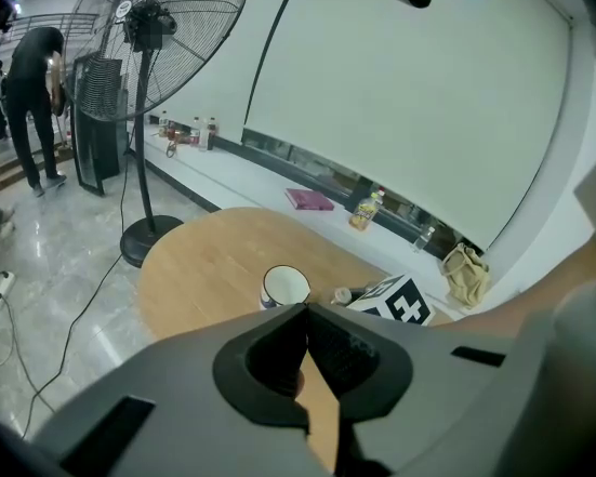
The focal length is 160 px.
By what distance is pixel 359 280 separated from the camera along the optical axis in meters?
0.445

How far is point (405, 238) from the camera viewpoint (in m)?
0.940

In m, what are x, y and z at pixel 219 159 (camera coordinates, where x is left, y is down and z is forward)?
(0.549, -0.536, 0.996)

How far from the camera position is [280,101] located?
731 millimetres

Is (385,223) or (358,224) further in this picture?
(385,223)

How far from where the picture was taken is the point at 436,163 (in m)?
0.597

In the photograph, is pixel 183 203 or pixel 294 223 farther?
pixel 183 203

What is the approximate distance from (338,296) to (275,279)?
0.362 feet

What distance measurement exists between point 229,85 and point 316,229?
1.086 metres

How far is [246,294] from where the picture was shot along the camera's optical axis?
12.67 inches

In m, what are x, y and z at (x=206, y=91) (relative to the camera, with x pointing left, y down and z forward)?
(0.685, -1.051, 0.838)

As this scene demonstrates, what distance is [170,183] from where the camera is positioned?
1.198 m

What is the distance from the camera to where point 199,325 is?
0.249m

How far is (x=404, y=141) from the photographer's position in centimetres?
61.4

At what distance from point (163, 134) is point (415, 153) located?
5.899ft

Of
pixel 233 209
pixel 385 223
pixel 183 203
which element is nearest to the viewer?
pixel 233 209

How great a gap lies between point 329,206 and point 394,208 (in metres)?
0.499

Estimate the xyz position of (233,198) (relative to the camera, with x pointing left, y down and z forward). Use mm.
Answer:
(400, -242, 954)

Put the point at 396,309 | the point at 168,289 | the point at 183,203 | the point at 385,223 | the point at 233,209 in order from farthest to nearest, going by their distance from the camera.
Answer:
the point at 183,203
the point at 385,223
the point at 233,209
the point at 168,289
the point at 396,309

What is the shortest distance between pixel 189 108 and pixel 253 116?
683mm

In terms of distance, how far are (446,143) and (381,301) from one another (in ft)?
2.899

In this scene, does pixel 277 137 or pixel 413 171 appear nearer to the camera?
pixel 413 171

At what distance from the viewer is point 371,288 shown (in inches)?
8.75
